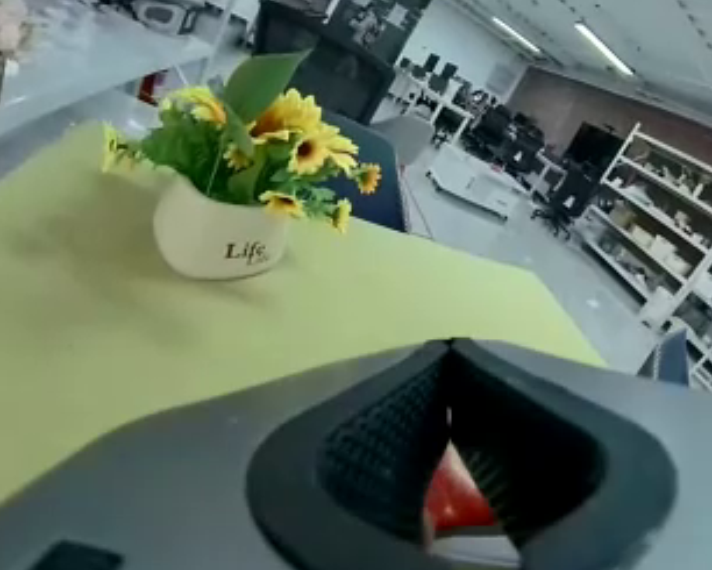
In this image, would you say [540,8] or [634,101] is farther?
[634,101]

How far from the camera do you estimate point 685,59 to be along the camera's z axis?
2.303m

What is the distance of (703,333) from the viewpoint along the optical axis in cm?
267.7

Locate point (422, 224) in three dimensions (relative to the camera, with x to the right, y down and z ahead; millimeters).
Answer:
(497, -448, 2630)

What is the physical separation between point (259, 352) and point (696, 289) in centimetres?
430.2

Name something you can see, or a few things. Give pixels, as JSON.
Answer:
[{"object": "apple", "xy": [457, 501]}]

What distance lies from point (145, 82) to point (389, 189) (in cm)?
188.4

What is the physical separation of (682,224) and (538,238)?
1.805 meters

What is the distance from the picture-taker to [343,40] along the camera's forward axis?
0.857 m

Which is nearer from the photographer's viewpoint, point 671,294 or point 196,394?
point 196,394

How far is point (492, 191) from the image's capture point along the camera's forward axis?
3.387 m

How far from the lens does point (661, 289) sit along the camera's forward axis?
9.856 feet

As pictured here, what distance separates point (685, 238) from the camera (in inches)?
114.94

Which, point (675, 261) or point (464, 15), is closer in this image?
point (675, 261)

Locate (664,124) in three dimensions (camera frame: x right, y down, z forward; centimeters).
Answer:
(409.9, -190.8, 319.6)

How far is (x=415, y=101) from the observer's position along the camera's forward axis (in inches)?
165.15

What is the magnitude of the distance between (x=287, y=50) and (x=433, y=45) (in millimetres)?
3851

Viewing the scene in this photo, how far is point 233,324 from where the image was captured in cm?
31.2
